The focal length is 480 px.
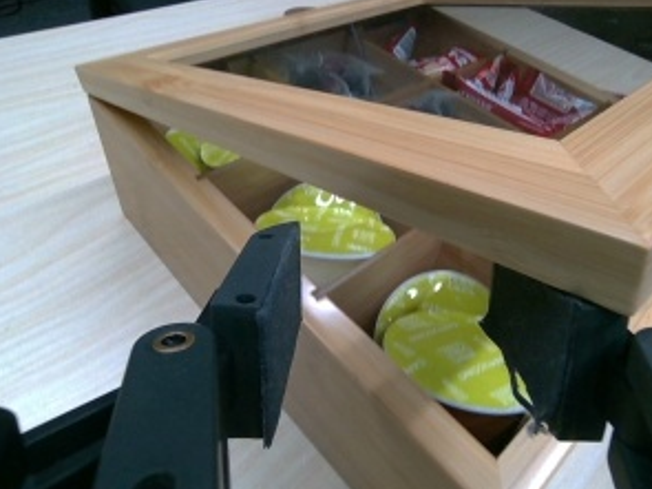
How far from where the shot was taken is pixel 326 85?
0.834ft

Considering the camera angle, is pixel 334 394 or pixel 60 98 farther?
pixel 60 98

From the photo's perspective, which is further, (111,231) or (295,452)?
(111,231)

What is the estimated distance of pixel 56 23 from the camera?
1.774 m

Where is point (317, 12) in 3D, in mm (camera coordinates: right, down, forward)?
(-5, -138, 283)

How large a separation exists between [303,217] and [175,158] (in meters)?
0.055

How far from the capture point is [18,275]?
0.241m

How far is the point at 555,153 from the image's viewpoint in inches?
3.09

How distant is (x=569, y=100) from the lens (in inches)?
9.80

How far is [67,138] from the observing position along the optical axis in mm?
316

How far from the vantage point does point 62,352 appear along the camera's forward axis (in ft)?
0.702

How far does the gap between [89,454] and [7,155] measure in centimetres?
29.4

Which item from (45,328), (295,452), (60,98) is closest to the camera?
(295,452)

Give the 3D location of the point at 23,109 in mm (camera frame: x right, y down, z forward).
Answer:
(-203, -91, 334)

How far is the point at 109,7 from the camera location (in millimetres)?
950

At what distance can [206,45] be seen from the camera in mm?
239

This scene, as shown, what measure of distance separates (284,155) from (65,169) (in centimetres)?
24.3

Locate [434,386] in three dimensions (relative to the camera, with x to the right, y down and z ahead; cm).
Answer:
(3.1, 4.0, 13.5)

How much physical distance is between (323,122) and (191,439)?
69 millimetres

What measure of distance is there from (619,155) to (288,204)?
0.147 m

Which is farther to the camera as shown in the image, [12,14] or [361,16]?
[12,14]

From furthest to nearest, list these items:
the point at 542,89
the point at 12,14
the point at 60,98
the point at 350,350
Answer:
the point at 12,14, the point at 60,98, the point at 542,89, the point at 350,350
